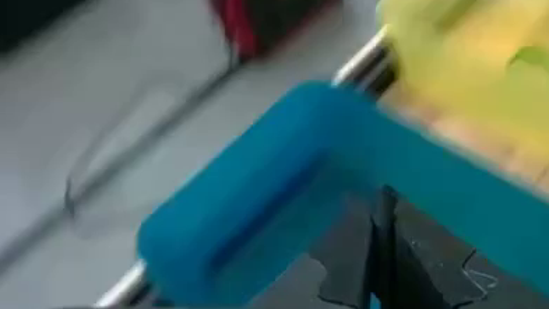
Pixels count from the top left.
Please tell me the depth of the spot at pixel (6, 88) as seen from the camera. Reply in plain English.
Close to 2062 mm.
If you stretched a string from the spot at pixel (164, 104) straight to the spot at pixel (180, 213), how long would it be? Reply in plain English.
My estimate is 1524 mm.
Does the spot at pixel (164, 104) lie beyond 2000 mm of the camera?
No
